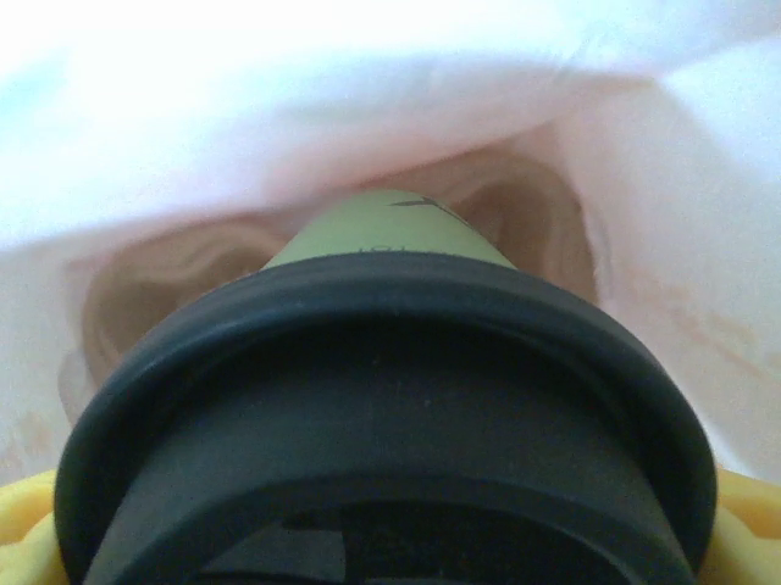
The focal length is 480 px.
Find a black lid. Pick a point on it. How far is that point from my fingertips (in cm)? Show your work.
Where the fingertips would meet: at (397, 467), depth ≈ 9.3 cm
Black lid: at (391, 402), depth ≈ 4.8 cm
Ahead = object depth − fingertip depth = 4.8 − 9.3 = -4.5 cm
Right of the fingertips ≈ -0.1 cm
Down from the fingertips ≈ -2.4 cm
Straight-line distance = √(ahead² + right² + down²) = √((-4.5)² + (-0.1)² + (-2.4)²) = 5.1 cm
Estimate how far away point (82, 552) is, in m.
0.066
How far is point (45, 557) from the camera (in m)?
0.061
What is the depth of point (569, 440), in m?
0.051
